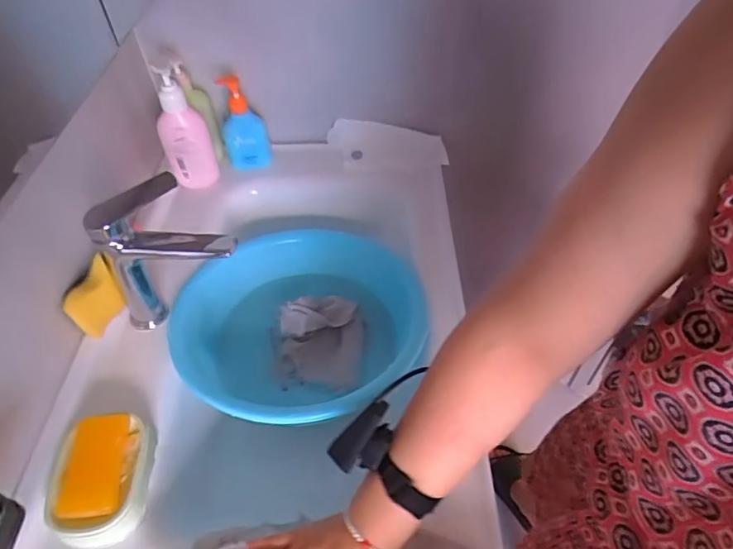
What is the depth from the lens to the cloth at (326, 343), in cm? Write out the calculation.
Edges: (332, 295), (332, 390)
Actual size across the view ≈ 14.6 cm
Apparent size = 390 - 295 = 95 px
Focal length ≈ 510 px
Depth = focal length · actual size / apparent size = 510 · 14.6 / 95 = 78.4 cm
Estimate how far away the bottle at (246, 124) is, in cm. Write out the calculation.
Edges: (230, 73), (253, 170)
Actual size across the view ≈ 18.3 cm
Apparent size = √((253 - 230)² + (170 - 73)²) = 100 px
Depth = focal length · actual size / apparent size = 510 · 18.3 / 100 = 93.3 cm
